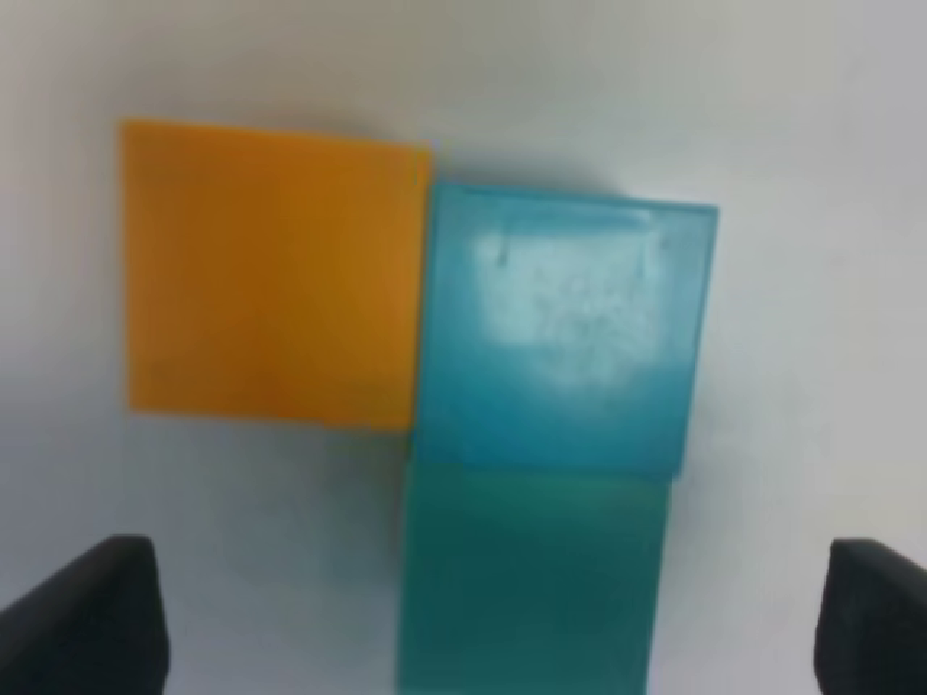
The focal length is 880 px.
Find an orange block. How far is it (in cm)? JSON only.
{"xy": [275, 275], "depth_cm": 11.8}
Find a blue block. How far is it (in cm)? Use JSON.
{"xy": [565, 333], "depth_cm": 12.3}
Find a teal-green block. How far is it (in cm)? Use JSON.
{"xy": [527, 578], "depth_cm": 13.2}
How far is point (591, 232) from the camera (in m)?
0.120
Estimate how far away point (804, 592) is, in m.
0.196
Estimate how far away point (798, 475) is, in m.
0.189
